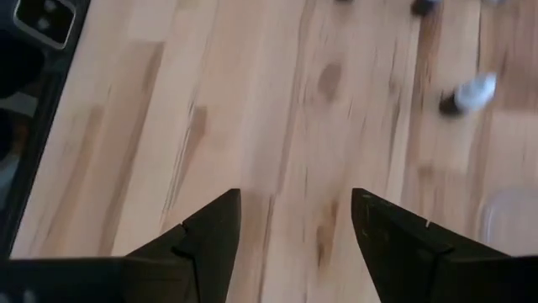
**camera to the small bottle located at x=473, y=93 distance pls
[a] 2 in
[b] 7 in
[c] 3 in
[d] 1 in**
b

